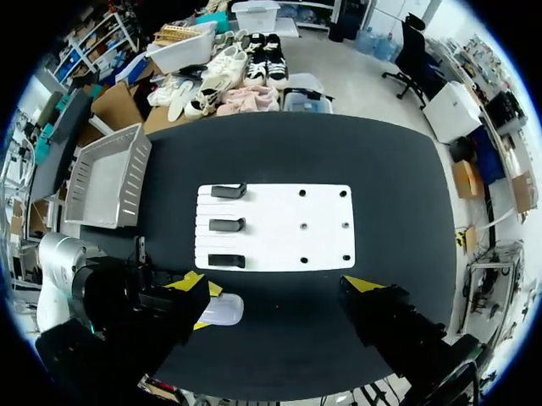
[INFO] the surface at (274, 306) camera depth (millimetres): 298
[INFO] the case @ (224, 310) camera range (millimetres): 141
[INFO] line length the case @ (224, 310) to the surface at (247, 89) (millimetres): 744
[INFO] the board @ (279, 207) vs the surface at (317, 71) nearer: board @ (279, 207)
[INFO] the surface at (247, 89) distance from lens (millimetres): 592
